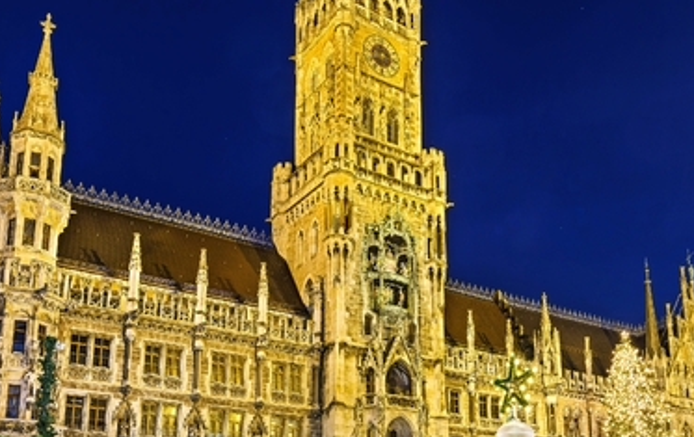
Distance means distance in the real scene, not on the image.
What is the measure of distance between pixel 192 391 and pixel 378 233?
1692 cm

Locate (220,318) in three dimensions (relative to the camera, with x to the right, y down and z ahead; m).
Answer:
(-7.35, 5.83, 61.35)

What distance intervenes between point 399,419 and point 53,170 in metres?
25.7

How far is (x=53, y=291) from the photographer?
181ft

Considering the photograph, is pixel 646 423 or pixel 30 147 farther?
pixel 646 423

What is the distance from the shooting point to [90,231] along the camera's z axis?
62561 mm

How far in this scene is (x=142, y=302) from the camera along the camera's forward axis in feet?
192

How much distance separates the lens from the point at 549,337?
7927 cm

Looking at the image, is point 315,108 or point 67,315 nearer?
point 67,315

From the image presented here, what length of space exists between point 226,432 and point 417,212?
20.8 m

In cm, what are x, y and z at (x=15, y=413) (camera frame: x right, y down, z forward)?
(-1605, 945, 5175)

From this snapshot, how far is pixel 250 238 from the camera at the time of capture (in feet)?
238

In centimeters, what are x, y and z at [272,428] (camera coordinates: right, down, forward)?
(-430, 1219, 6135)

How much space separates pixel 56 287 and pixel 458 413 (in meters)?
28.9

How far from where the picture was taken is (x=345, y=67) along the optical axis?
71.7 m

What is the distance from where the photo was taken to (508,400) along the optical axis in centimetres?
3580

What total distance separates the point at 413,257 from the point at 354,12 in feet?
60.1

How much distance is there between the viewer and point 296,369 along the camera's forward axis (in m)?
63.7

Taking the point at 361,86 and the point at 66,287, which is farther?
the point at 361,86

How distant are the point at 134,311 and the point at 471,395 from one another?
83.7ft

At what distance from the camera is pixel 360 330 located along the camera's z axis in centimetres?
6507
